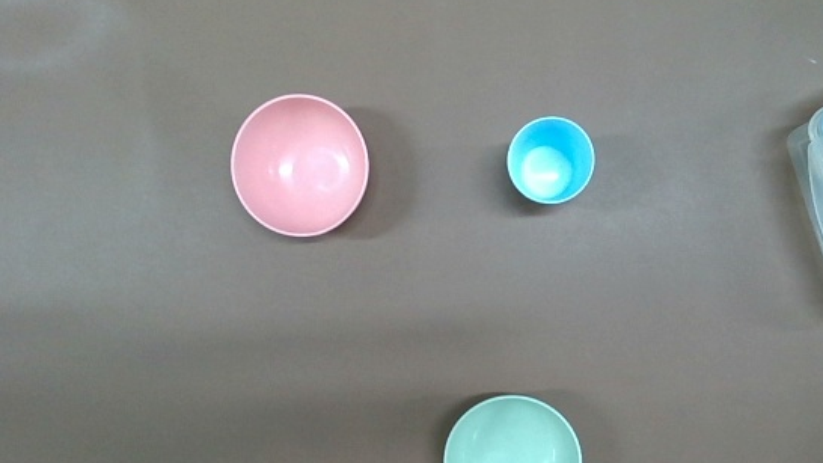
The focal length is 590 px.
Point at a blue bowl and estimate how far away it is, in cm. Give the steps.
Position in the image: (550, 159)
Endpoints: (507, 159), (594, 159)
Span in the image = 594 - 507 = 87 px
True span ≈ 8.2 cm
Depth = focal length · true span / span in the image = 590 · 8.2 / 87 = 55.6 cm
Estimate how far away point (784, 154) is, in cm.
57.9
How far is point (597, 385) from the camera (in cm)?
60.9
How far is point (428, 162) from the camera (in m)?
0.599
